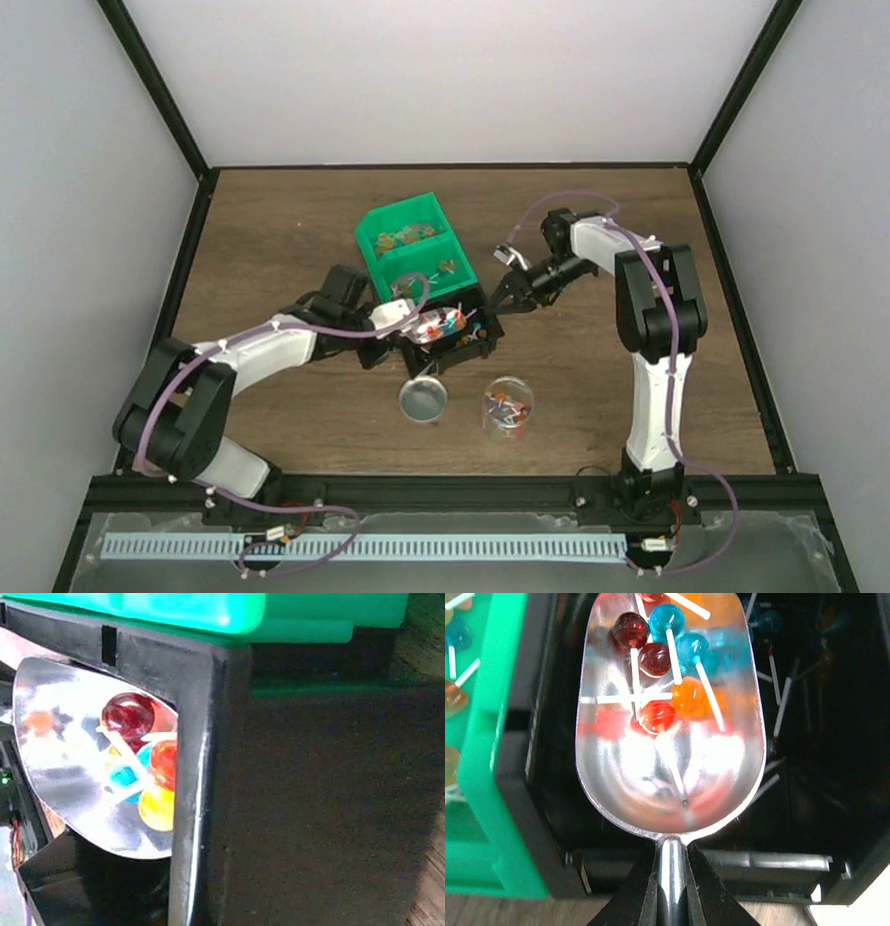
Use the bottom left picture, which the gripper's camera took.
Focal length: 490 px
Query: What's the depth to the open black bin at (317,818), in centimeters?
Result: 9.3 centimeters
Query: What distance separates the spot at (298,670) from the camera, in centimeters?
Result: 9.8 centimeters
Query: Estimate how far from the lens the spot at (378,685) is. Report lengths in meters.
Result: 0.096 meters
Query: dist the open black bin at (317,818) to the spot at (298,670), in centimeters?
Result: 2.9 centimeters
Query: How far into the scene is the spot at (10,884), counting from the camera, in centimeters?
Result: 67.5 centimeters
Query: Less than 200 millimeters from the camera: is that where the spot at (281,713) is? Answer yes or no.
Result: Yes
